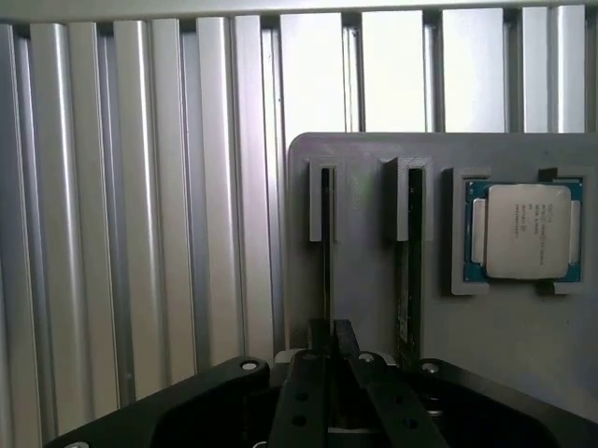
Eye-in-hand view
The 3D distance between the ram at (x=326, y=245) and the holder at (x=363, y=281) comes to 0.032 m.
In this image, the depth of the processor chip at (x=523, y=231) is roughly 0.161 m.
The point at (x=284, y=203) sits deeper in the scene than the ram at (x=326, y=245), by 0.024 m.
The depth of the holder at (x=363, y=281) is 0.176 m.
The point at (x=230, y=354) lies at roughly 0.185 m from the camera.
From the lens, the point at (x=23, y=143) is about 0.181 m away.
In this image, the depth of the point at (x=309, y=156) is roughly 0.176 m.
